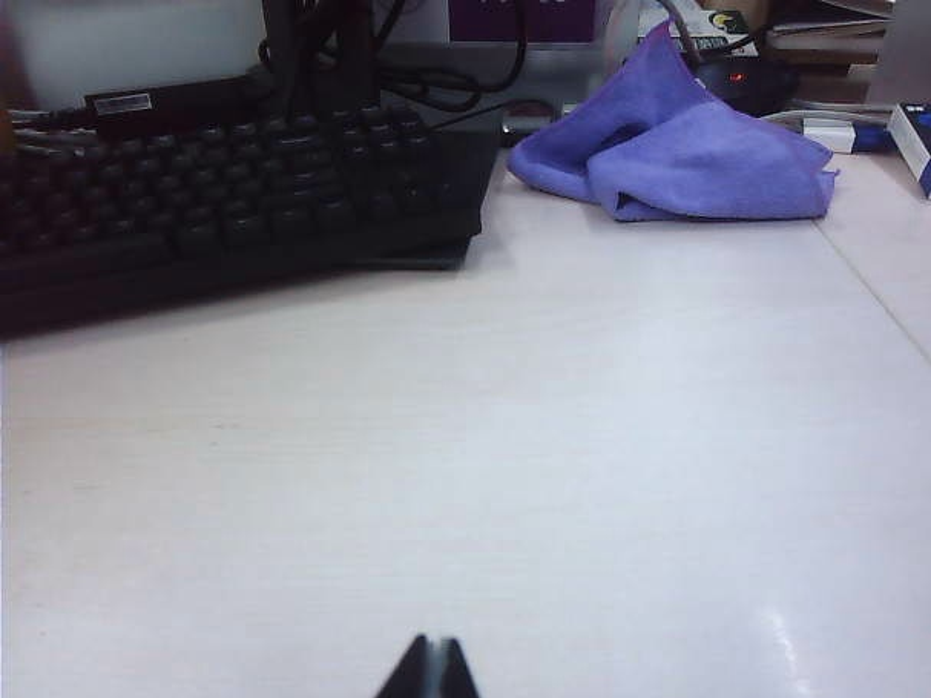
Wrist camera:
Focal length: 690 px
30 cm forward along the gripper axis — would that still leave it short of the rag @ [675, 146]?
Yes

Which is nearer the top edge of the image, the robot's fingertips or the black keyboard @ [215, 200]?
The black keyboard @ [215, 200]

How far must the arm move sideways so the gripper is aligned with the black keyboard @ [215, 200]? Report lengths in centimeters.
15.2 cm left

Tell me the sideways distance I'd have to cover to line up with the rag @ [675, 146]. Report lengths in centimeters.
12.3 cm right

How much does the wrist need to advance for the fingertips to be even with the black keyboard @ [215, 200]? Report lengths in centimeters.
Around 31.4 cm

